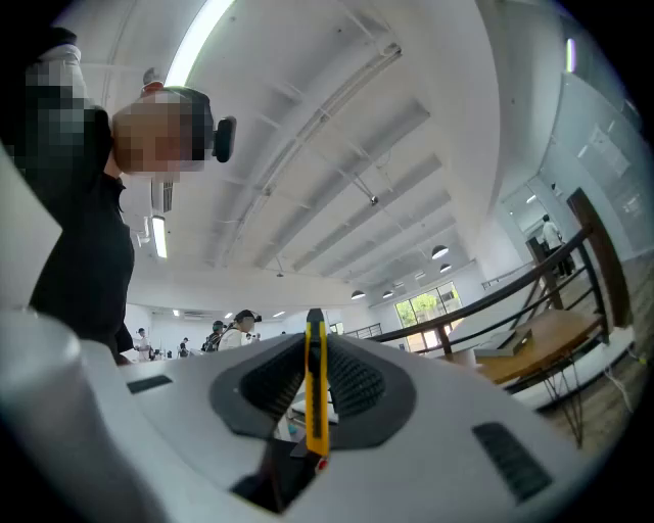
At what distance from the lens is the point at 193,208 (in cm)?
246.3

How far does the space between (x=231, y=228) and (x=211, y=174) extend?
4.463 ft

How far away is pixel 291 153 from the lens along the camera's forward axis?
210.9 cm

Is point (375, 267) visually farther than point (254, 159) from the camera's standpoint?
Yes

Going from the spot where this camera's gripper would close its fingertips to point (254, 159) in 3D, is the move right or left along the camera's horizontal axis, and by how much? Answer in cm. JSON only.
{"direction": "left", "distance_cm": 106.9}

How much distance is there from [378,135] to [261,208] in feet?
8.701

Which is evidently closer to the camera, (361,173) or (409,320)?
(361,173)

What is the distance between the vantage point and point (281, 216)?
356.8 cm

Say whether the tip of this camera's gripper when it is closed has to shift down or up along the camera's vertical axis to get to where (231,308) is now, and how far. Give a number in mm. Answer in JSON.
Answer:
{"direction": "down", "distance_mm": 1391}

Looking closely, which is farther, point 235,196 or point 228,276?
point 228,276

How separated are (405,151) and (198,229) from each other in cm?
487.1

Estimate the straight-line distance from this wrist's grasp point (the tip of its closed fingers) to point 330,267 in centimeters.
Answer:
680.6

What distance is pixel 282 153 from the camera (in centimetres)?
201.1

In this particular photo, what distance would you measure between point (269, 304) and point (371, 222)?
4.358 m

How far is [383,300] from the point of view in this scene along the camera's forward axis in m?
7.903

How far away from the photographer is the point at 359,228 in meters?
4.821

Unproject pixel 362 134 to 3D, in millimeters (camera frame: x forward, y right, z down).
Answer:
(2244, 743, -2267)

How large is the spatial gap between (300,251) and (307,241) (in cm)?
61.7

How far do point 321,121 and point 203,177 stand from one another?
2.096m

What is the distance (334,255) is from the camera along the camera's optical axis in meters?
6.107

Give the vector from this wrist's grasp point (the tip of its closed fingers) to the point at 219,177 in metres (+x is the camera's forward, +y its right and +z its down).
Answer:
(2.058, -1.723, -1.491)

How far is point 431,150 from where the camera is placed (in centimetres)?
262.1

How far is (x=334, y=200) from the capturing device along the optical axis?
3324mm

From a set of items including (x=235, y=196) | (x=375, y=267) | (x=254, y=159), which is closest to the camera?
(x=254, y=159)

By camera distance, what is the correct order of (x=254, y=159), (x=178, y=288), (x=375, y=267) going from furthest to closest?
(x=375, y=267)
(x=178, y=288)
(x=254, y=159)

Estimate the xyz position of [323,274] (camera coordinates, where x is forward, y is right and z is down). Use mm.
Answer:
(7062, 127, 601)

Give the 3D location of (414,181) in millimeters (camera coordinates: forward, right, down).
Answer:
(3331, 2397, -2048)
